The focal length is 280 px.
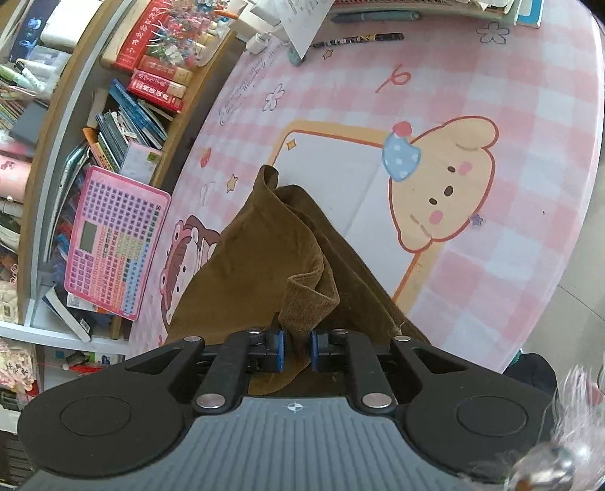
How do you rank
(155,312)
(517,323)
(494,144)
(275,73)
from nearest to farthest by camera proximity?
(517,323) < (494,144) < (275,73) < (155,312)

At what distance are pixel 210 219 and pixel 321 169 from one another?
20.1 cm

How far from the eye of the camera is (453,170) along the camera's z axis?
0.150 meters

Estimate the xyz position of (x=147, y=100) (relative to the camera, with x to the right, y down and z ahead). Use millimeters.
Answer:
(-323, -336, 502)

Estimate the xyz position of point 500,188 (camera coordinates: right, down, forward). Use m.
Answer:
(0.119, -0.036, 0.126)

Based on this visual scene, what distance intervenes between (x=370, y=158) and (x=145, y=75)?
58.8 centimetres

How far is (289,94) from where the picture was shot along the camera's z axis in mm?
302

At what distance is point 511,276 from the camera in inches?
4.55

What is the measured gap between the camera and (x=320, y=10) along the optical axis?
0.215m

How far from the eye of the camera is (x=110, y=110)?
49.5 centimetres

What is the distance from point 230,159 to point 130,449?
37.9cm

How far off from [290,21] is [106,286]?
63.3 centimetres

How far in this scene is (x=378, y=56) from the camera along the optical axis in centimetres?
21.0

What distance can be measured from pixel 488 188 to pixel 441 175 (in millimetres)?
33

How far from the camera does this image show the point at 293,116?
28.5 cm

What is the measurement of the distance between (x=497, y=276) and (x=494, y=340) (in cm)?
3.5

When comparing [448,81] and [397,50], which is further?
[397,50]

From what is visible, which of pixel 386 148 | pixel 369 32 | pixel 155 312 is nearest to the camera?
pixel 386 148

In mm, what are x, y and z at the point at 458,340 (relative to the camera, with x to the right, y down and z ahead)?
(91, 49, 131)

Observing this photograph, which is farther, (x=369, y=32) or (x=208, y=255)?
(x=208, y=255)

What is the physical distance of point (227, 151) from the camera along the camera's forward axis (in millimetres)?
386

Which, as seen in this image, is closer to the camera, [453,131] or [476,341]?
[476,341]

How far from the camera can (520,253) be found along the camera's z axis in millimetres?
113
